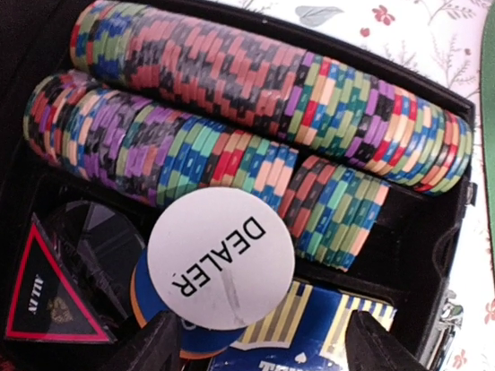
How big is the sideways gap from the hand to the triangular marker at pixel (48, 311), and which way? Roughly 93 millimetres left.
